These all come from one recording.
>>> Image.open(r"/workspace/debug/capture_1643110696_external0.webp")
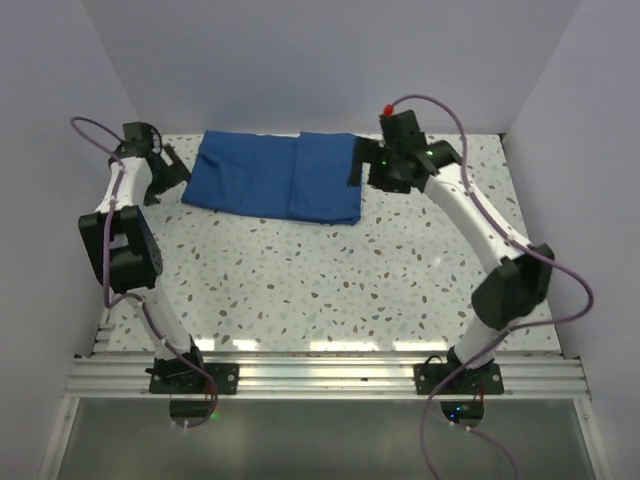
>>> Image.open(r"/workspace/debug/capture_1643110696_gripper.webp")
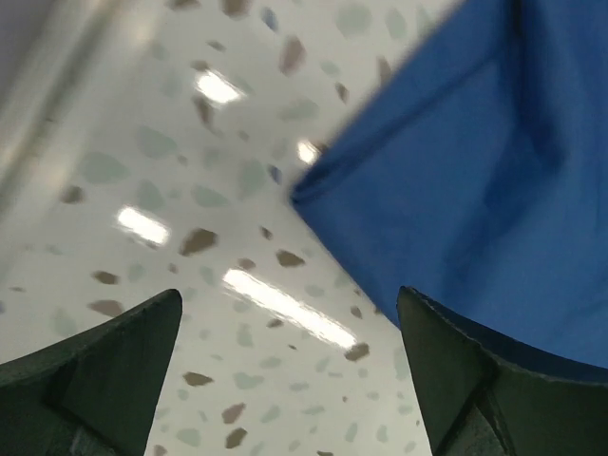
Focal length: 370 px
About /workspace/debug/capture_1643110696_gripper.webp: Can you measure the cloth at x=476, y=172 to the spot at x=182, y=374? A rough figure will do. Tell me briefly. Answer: Best guess: 24 centimeters.
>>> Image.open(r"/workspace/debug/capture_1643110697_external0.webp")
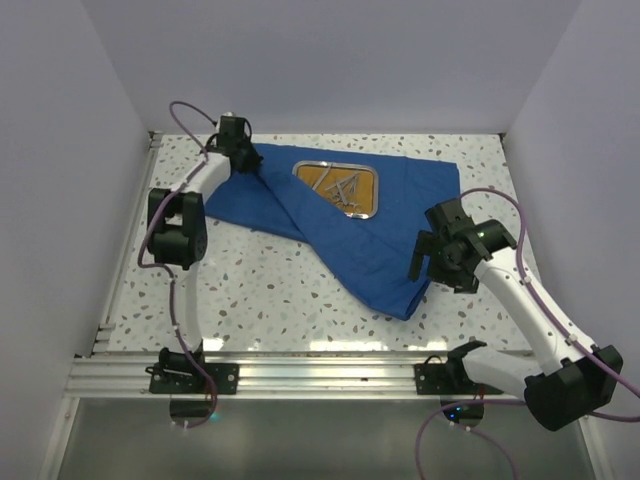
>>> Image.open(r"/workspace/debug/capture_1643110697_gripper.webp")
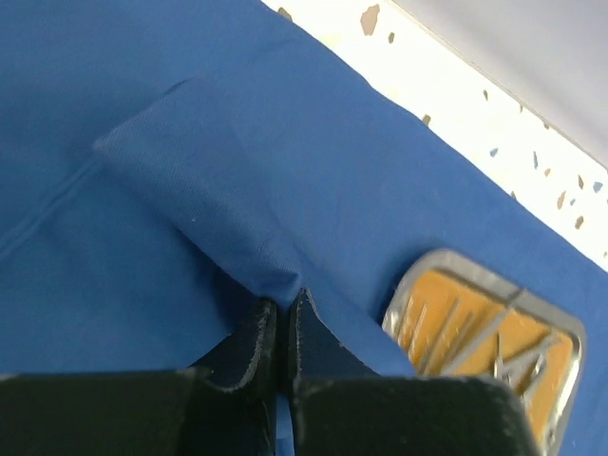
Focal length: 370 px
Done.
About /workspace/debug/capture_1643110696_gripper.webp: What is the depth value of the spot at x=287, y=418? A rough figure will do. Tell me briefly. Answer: 28 centimeters, roughly.
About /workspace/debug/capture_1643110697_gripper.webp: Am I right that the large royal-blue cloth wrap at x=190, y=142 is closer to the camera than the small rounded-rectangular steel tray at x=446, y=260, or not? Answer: yes
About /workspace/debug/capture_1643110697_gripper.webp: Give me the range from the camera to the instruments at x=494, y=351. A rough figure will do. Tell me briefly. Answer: It's 29 centimeters away.
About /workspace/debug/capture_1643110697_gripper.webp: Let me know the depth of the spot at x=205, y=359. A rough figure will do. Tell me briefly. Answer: The spot at x=205, y=359 sits about 8 centimeters away.
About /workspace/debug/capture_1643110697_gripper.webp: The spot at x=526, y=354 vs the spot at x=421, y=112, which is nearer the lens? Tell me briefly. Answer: It's the spot at x=421, y=112.
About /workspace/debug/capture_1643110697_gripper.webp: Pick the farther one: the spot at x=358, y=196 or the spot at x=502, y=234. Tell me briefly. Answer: The spot at x=502, y=234 lies farther out.
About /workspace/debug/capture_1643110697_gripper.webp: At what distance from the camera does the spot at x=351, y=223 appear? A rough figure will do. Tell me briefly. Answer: Somewhere near 22 centimeters.
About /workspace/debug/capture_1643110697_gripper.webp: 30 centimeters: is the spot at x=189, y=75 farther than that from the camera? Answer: no
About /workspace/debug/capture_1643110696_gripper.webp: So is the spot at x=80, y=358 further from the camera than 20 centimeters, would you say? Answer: no
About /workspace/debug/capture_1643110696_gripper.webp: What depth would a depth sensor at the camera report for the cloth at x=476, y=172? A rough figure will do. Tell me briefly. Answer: Depth: 25 centimeters.
